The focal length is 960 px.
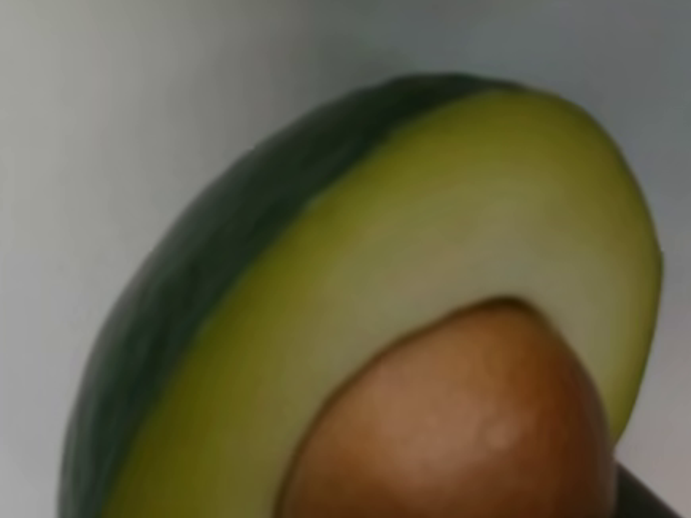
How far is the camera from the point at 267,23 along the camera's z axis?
116 mm

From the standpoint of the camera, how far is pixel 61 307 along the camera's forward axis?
0.422 ft

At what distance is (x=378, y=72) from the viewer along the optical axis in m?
0.117

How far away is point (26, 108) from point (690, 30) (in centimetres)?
8.1

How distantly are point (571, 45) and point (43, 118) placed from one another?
0.065 metres

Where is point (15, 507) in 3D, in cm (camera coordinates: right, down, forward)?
(-4.6, 3.5, 13.8)

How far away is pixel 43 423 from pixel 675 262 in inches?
3.42

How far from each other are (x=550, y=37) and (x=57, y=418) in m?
0.082

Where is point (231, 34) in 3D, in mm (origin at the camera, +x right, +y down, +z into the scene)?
(-14, -27, 116)

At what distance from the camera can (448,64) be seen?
11.6 cm

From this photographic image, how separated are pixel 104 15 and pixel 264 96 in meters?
0.021

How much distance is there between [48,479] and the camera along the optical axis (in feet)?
0.449

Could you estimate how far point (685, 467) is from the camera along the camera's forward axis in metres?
0.133

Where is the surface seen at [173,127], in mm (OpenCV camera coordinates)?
(-21, -16, 120)

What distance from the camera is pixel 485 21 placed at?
4.51 inches

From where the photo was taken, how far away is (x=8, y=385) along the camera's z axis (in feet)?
0.433

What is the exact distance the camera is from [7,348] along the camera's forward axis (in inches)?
5.13
